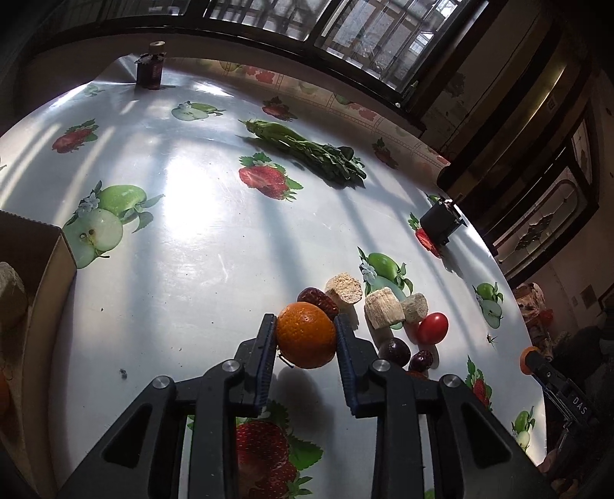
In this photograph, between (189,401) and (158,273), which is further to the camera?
(158,273)

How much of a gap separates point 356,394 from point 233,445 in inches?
1.65

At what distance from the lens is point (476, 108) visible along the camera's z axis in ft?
2.984

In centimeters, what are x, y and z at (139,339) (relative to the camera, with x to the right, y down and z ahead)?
(-9.5, 4.6, 10.4)

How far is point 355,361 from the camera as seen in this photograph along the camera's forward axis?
8.2cm

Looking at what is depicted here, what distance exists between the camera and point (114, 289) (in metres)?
0.111

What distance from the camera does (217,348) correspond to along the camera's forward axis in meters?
0.124

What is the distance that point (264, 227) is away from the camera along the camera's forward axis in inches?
7.85

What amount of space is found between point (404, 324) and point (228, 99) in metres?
0.463

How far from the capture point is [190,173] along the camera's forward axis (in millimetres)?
198

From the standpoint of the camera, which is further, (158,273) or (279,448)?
(158,273)

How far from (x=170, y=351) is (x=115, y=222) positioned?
0.108m

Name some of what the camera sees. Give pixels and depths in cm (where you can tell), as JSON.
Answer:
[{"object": "fruit-print tablecloth", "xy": [191, 250], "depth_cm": 15.4}, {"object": "red tomato", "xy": [432, 327], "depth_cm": 18.8}, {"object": "cardboard box", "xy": [42, 268]}, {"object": "dark can", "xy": [439, 225], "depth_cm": 33.7}, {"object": "small dark jar", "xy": [150, 69]}, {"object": "dark round fruit", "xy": [394, 351], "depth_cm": 15.9}]

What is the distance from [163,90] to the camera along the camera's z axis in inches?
11.59

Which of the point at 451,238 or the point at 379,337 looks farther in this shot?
the point at 451,238

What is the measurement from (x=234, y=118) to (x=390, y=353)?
37.3cm

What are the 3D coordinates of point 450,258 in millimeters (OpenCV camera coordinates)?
(247, 0, 349)

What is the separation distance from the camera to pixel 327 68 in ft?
2.682
